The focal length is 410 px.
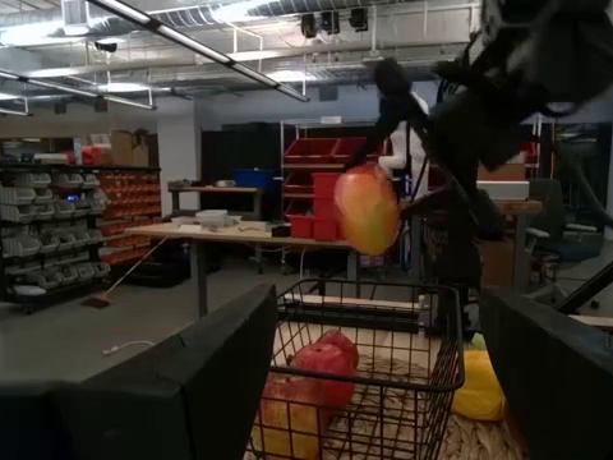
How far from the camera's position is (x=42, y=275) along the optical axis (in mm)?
3800

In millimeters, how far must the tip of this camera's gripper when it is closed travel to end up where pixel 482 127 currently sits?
301

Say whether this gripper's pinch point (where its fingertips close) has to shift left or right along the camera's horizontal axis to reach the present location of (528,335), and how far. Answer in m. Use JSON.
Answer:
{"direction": "right", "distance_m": 0.024}

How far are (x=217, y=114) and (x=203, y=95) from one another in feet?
1.07

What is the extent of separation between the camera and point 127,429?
4.7cm

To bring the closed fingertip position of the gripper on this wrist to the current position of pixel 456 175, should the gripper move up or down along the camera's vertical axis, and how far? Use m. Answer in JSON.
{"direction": "up", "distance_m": 0.072}

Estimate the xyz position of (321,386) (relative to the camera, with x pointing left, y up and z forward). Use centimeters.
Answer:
(-1.5, -14.9, 39.3)

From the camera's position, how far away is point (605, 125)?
452.7cm

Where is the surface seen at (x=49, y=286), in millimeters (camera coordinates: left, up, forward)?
(2223, -496, 3811)

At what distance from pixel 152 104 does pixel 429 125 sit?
605.3 cm

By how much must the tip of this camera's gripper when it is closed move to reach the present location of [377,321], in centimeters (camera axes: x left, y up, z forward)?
(-11.8, -15.7, 68.5)

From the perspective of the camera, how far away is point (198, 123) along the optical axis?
574.1 centimetres

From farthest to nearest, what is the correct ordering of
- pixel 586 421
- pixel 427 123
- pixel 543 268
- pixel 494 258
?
pixel 543 268
pixel 494 258
pixel 427 123
pixel 586 421

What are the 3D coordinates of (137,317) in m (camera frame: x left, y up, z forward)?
(1.349, -0.705, 3.462)

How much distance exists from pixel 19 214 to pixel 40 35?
231.5cm

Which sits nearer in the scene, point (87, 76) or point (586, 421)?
point (586, 421)

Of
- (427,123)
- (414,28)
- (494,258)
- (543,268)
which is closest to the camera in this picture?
(427,123)

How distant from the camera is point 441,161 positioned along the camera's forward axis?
39.2cm

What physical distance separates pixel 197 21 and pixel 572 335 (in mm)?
4487

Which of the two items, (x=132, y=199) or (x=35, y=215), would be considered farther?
(x=132, y=199)

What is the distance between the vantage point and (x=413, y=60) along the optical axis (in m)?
4.54

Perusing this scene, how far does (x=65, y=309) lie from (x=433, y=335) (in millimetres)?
3761

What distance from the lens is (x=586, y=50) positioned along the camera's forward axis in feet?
0.90

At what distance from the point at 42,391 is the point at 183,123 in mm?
6088

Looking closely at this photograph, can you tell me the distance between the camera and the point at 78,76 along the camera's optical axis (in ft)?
18.62

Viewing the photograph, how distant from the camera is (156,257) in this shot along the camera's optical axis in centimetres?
469.0

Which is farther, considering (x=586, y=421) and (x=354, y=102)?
(x=354, y=102)
